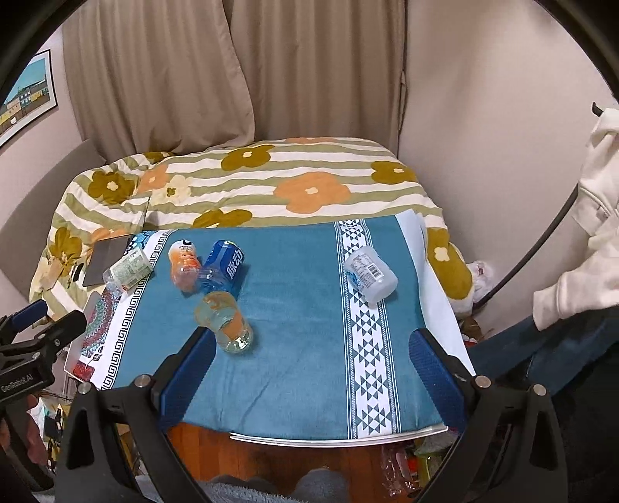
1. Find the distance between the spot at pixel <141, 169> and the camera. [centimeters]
The depth is 114.6 centimeters.
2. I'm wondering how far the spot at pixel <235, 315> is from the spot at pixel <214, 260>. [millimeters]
My estimate is 122 millimeters.
